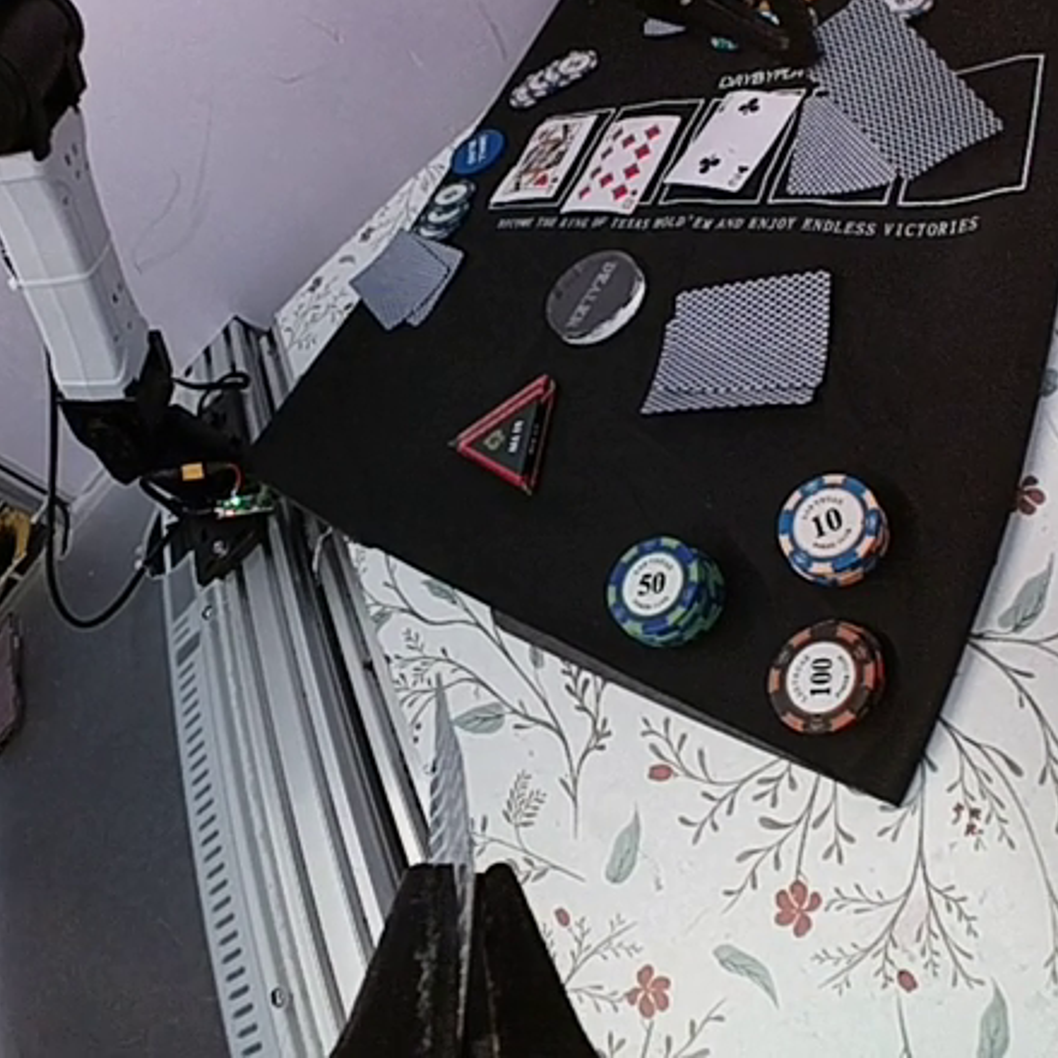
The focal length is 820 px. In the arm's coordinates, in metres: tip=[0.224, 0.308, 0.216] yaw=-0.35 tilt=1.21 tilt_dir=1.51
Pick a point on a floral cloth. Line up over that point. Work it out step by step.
Floral cloth: at (732, 902)
Spot straight below the gripper: (840, 937)
Error right in the image ≈ -0.038 m
Error up in the image ≈ 0.021 m
Image right, in the arm's axes = (cos(yaw), sin(yaw)) = (cos(-0.35), sin(-0.35)) = (0.939, -0.343)
Image up, in the arm's axes = (-sin(yaw), cos(yaw)) = (0.343, 0.939)
Move = error right × image right + error up × image up = -0.038 × (0.939, -0.343) + 0.021 × (0.343, 0.939) = (-0.028, 0.033) m
Goal = tip + move = (0.224, 0.308) + (-0.028, 0.033) = (0.196, 0.341) m
Length of the move = √((-0.028)² + 0.033²) = 0.043 m
Lined up already (within 0.02 m)? 0.043 ≥ 0.02, so no
